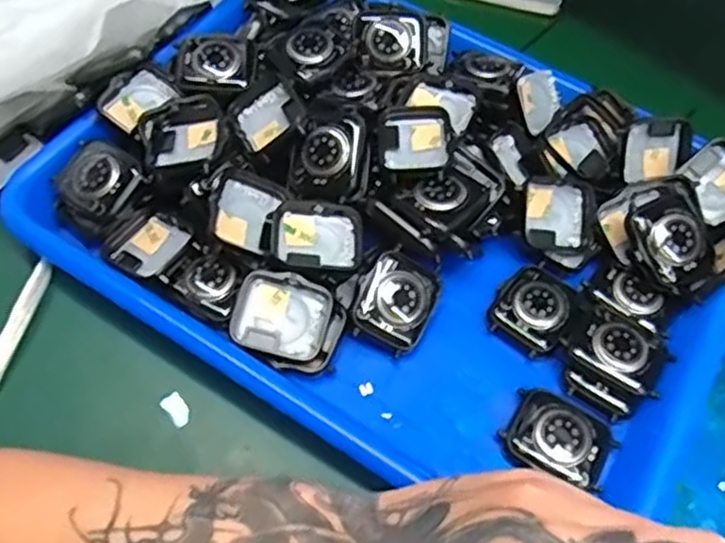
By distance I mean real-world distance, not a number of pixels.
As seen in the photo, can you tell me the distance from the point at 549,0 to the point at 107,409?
1.238ft

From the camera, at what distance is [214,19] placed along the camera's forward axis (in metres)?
0.420

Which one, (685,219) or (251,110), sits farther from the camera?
(251,110)

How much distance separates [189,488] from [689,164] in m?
0.296

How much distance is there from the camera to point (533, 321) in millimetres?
340

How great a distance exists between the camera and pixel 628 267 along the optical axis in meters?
0.352

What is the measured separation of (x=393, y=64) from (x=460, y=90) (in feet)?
0.136

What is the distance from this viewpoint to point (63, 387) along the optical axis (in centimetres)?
33.5

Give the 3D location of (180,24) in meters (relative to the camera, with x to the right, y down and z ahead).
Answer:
(-0.105, -0.143, 0.407)

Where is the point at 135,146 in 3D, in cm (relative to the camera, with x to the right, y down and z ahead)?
(-11.8, -6.5, 37.2)

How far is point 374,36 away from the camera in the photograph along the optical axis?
0.389 meters

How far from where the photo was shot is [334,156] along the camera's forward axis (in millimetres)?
349

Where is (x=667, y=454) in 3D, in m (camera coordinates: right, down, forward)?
(0.128, 0.077, 0.294)

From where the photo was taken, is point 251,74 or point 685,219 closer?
point 685,219

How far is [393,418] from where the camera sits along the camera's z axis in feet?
1.061

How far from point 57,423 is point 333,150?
0.180 m

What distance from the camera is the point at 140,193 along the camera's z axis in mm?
359

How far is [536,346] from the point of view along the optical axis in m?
0.337

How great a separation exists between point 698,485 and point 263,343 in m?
0.206

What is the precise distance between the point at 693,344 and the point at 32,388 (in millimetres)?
306

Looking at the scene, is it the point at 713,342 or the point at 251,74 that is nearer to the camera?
the point at 713,342
